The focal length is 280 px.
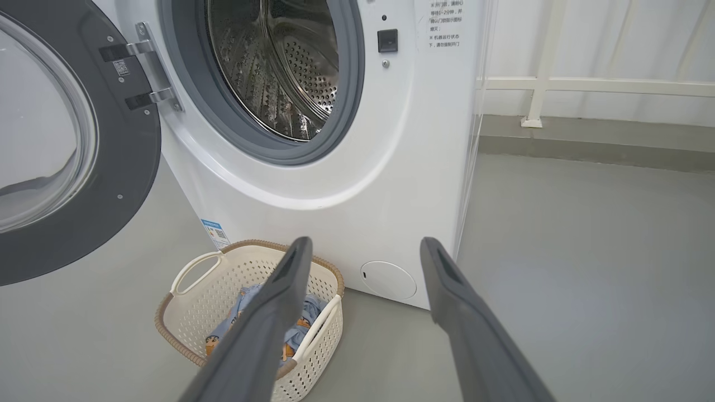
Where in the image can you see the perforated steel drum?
(279,67)

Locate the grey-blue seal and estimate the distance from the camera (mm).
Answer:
(349, 112), 347 mm

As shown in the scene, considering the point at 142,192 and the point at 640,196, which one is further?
the point at 640,196

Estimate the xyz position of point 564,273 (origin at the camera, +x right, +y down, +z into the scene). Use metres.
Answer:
(0.408, 0.148, 0.530)

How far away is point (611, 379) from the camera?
1.208 feet

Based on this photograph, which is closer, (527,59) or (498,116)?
(527,59)

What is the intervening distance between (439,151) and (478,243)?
1.300 ft

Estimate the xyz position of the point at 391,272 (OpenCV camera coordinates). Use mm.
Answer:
(57, 125, 463)

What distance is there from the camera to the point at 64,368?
50.2 cm

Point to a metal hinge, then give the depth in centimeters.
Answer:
(155, 70), 42.0 centimeters

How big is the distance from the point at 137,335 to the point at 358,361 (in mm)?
468

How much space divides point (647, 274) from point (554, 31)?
2.273 feet

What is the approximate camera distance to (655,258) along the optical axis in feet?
1.710

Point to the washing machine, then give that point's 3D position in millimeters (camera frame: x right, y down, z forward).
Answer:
(391, 184), at (45, -18, 362)

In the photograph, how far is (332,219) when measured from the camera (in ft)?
1.479

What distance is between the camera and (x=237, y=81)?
0.492 meters

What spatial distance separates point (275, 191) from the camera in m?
0.494

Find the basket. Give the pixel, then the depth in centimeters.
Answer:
(190, 312), 46.7 centimeters

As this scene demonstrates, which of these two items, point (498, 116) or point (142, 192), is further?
point (498, 116)

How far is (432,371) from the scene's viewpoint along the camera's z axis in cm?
41.7

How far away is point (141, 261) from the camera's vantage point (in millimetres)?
736

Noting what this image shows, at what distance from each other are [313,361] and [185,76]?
1.520ft
